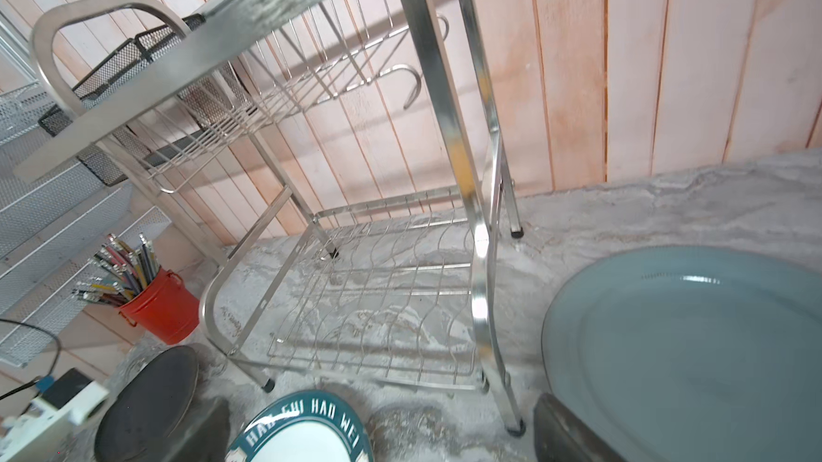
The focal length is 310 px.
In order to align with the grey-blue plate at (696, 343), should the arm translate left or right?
right

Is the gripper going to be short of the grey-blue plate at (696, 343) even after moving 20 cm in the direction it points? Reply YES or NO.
NO

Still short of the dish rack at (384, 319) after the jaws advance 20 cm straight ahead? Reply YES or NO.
YES

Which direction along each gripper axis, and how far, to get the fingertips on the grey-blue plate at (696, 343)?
26.1 cm to the right, 10.2 cm down, 12.7 cm forward

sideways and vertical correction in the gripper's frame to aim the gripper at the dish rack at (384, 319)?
1.0 cm to the right, 19.9 cm down

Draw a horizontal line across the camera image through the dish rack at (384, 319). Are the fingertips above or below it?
below

